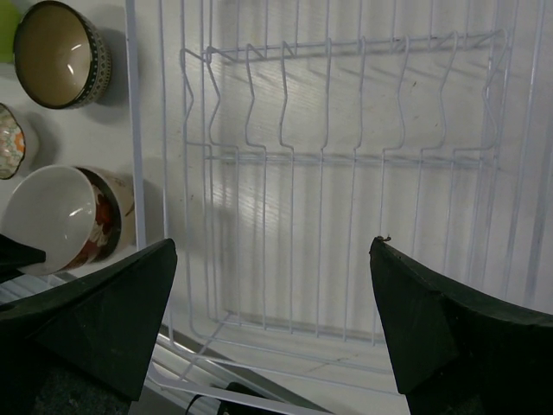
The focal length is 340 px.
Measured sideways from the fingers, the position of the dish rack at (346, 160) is 6.9 centimetres to the right.
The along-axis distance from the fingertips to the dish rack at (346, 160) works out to 18.0 centimetres.
